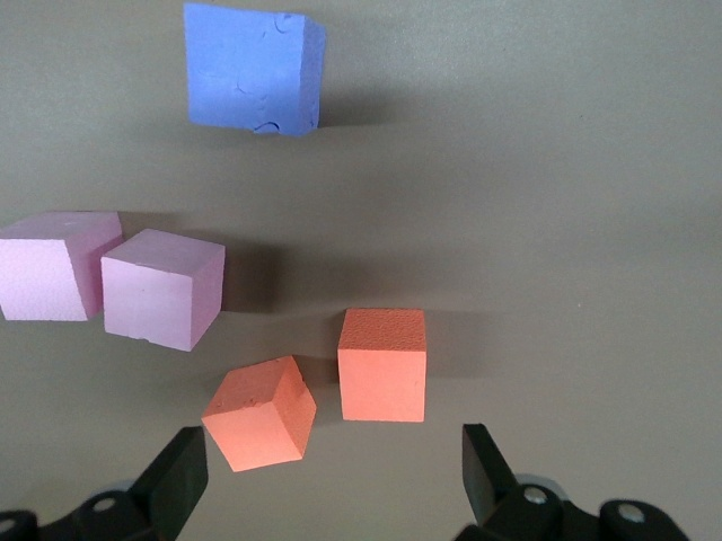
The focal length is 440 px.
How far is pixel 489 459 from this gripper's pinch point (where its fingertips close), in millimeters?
62

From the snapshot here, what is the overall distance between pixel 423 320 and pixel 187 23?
247 mm

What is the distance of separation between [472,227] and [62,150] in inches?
11.81

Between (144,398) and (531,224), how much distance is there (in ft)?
1.21

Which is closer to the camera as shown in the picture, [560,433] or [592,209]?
[592,209]

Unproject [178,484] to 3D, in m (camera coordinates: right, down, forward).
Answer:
(-0.054, 0.062, 0.127)

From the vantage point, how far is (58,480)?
0.46 metres

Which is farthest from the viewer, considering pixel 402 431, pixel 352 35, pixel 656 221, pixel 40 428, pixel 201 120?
pixel 40 428

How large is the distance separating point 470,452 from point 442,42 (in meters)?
0.24

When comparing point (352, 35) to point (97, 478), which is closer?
point (352, 35)

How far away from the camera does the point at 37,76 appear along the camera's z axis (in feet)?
0.96

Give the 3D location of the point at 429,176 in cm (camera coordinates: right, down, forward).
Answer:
(4.5, -6.6, 29.8)

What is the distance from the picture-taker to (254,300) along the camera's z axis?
0.35 meters

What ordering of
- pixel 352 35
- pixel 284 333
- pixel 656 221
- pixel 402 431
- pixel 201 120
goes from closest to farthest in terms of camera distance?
1. pixel 201 120
2. pixel 352 35
3. pixel 656 221
4. pixel 284 333
5. pixel 402 431

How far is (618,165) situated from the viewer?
28.5 cm

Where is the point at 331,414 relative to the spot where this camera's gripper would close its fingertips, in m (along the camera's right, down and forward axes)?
(-0.018, 0.068, 0.228)

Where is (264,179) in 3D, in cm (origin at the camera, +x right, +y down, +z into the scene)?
(-7.0, -6.6, 30.9)

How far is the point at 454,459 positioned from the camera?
15.83 inches

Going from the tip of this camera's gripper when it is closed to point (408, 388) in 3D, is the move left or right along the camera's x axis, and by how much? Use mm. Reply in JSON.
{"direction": "right", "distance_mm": 42}

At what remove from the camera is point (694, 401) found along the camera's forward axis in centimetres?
35.5

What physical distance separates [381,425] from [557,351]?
0.16 meters

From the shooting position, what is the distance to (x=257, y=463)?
13.46 inches

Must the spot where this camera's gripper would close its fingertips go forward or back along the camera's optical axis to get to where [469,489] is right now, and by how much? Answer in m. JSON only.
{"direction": "back", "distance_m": 0.025}

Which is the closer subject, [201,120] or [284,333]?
[201,120]

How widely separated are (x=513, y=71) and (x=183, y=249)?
251mm

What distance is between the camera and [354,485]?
1.400 ft

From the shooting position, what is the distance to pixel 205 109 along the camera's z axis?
0.24 metres
